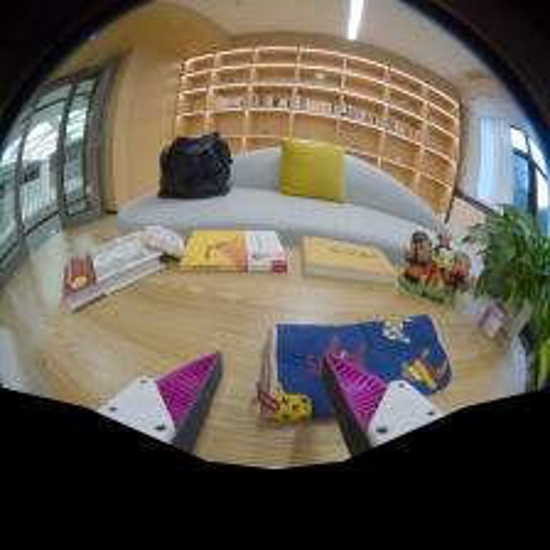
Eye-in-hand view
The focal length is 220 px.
1. Which is more close to camera, the point at <168, 357> or the point at <295, 398>?
The point at <295, 398>
2. From where this photo was taken, how far away is the point at <396, 131>?
1.958 metres
3. how far away is the wooden table at <148, 320> from the camera in this shot
0.266 metres
4. I'm trying to figure out if the point at <290, 136> or the yellow book at <344, 256> is closer to the camera. Which?
The yellow book at <344, 256>
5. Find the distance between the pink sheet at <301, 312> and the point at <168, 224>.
Not in view
